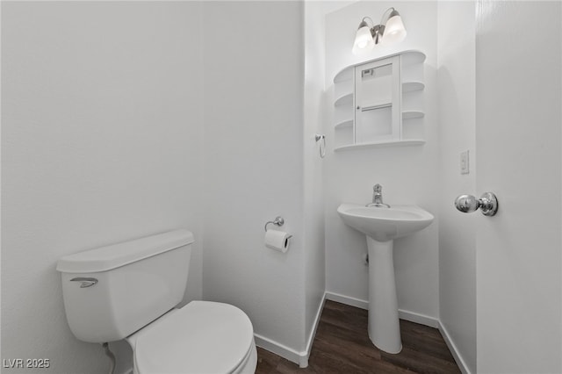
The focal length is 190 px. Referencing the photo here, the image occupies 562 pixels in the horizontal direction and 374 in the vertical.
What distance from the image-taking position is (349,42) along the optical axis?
1.59 metres

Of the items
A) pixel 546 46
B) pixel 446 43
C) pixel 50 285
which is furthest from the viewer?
pixel 446 43

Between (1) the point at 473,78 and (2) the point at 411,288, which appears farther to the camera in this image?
(2) the point at 411,288

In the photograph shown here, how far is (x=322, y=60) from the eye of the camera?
5.13 feet

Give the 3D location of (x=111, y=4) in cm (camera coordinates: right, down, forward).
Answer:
(-74, -80, 85)

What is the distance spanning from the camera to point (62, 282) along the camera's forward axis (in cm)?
68

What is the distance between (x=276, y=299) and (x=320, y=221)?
0.63 metres

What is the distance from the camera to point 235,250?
1.23 meters

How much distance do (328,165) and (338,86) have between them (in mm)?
638

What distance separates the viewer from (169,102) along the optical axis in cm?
110

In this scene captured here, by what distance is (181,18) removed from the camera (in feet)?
3.86

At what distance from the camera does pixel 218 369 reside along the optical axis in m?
0.59

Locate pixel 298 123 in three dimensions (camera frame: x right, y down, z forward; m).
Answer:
(0.09, -0.34, 1.05)

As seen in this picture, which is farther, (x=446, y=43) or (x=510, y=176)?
(x=446, y=43)

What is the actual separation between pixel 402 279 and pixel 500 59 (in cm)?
145

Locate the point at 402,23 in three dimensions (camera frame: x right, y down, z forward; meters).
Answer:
(0.86, -1.16, 1.38)

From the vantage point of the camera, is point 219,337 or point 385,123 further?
point 385,123

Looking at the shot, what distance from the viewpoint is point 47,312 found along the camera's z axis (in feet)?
2.28

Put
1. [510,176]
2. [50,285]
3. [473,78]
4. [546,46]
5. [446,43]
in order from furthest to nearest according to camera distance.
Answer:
[446,43]
[473,78]
[50,285]
[510,176]
[546,46]

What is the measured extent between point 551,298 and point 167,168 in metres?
1.33

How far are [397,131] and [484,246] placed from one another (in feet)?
3.46

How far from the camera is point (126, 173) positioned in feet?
2.95

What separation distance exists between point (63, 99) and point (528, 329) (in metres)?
1.41
